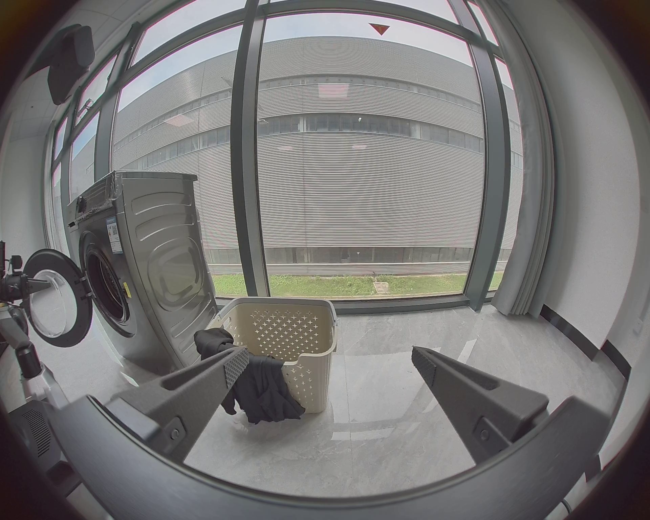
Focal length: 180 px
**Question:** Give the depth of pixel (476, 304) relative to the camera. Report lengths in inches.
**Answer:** 38.6 inches.

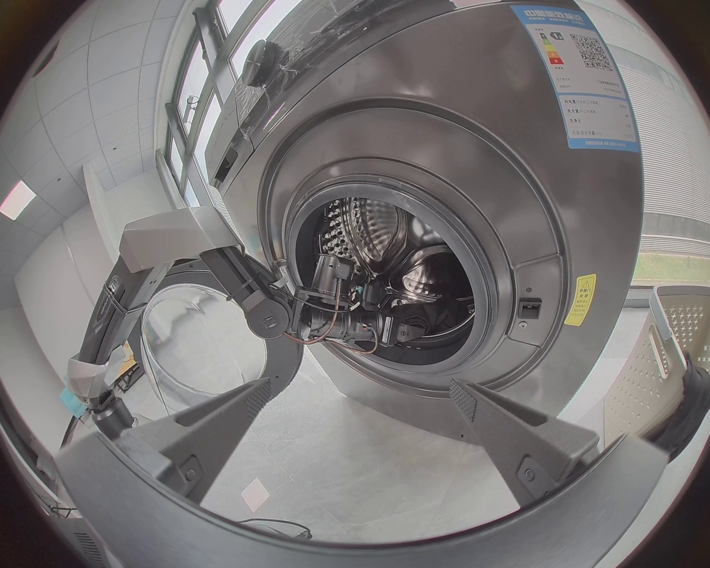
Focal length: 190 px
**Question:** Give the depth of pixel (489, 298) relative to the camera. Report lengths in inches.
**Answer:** 6.5 inches.

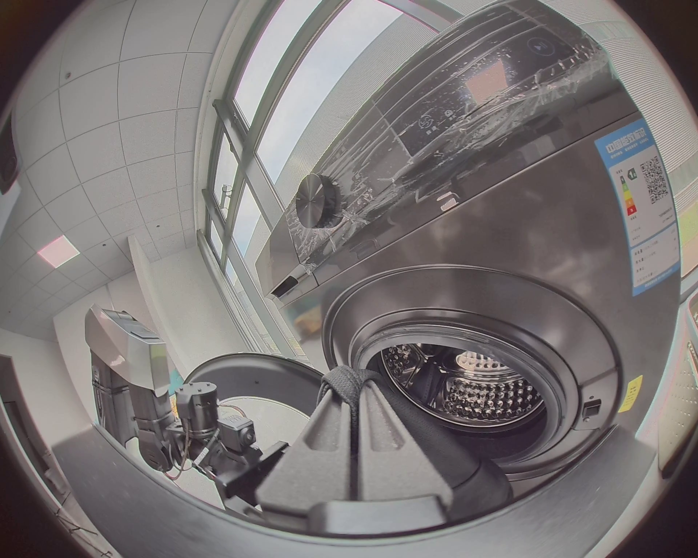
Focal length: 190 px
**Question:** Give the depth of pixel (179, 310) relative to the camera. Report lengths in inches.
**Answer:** 111.0 inches.

